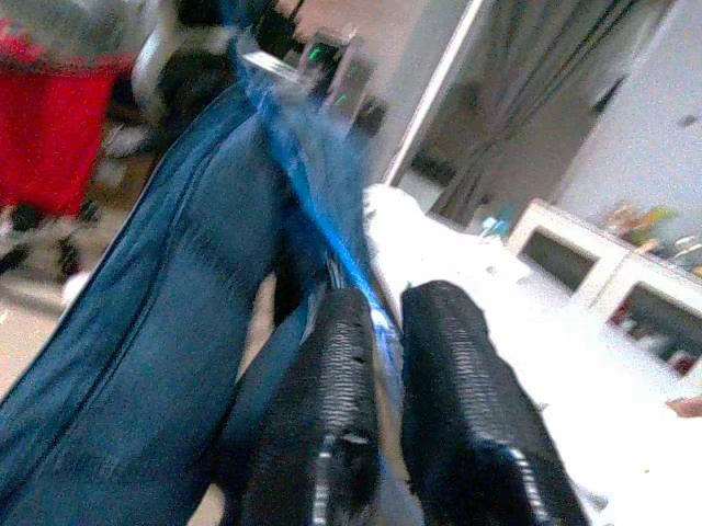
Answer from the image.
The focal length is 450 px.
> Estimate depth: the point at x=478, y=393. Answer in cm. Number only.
6.1
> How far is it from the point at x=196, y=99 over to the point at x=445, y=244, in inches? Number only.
29.4
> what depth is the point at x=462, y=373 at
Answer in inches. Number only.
2.5
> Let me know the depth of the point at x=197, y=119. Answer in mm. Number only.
204
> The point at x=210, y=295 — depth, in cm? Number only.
19.8
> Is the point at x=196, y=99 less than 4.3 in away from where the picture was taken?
no
